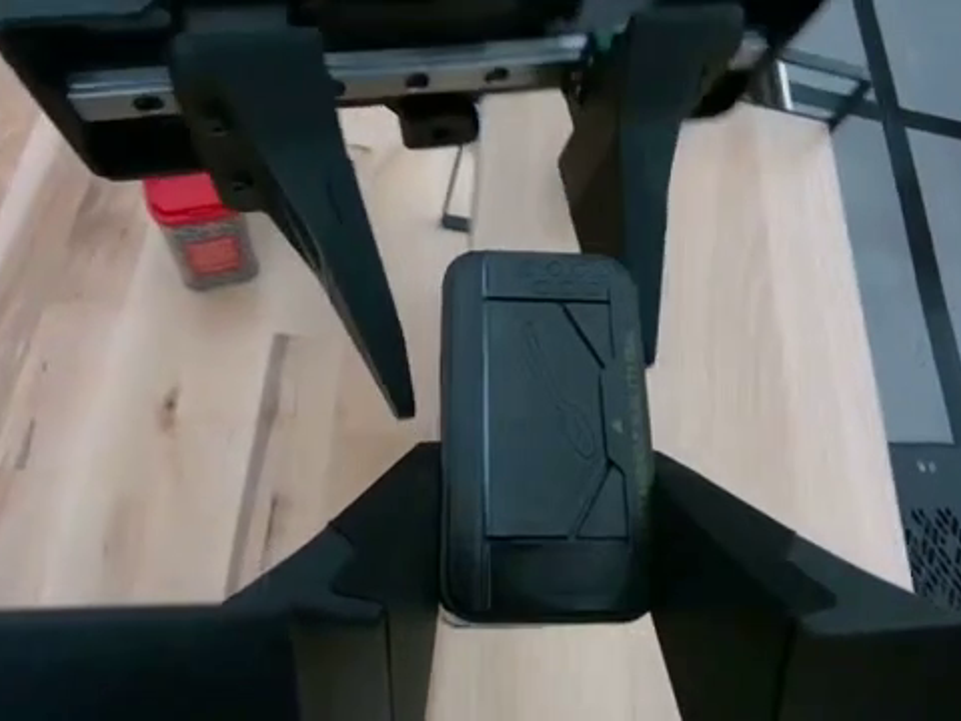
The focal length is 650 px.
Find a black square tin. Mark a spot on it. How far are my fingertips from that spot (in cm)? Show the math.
Where the fingertips would meet: at (544, 476), depth ≈ 10.9 cm
Black square tin: at (543, 433), depth ≈ 9.4 cm
Forward = object depth - fingertip depth = 9.4 - 10.9 = -1.5 cm
Right of the fingertips ≈ -0.2 cm
Down from the fingertips ≈ -0.9 cm
Distance = √(forward² + right² + down²) = √((-1.5)² + (-0.2)² + (-0.9)²) = 1.8 cm
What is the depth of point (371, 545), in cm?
7.0
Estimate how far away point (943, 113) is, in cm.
179.4
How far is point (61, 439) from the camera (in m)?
0.36
